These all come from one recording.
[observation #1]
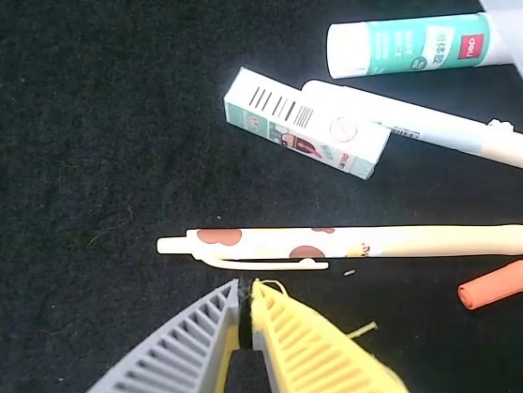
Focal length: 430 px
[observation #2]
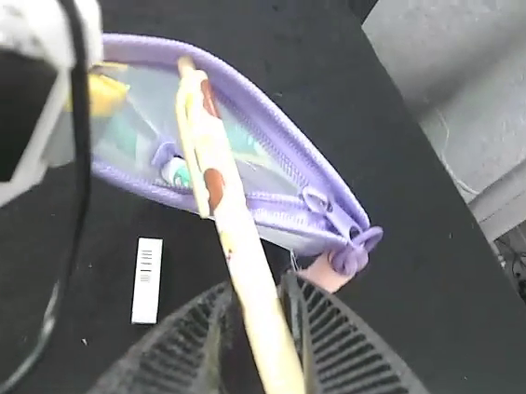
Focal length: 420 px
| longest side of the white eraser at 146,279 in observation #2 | 0.061 m. |
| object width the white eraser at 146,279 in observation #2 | 0.018 m. |
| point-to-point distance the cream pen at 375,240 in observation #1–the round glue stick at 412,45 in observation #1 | 0.082 m. |
